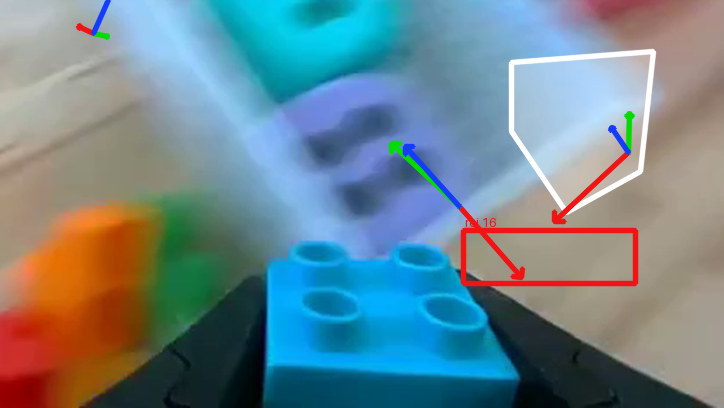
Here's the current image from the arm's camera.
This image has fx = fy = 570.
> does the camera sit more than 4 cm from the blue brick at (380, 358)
Yes.
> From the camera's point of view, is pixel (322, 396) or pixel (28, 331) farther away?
pixel (28, 331)
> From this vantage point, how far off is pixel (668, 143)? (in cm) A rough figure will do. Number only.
40
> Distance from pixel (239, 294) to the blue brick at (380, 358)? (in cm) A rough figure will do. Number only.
3
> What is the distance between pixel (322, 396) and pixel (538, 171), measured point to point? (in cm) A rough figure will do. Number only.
17
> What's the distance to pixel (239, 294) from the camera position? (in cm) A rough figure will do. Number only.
9
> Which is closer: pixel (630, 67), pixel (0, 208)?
pixel (0, 208)
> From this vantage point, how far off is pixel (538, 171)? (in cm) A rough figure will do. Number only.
22
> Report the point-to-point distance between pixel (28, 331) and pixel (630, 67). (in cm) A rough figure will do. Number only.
41
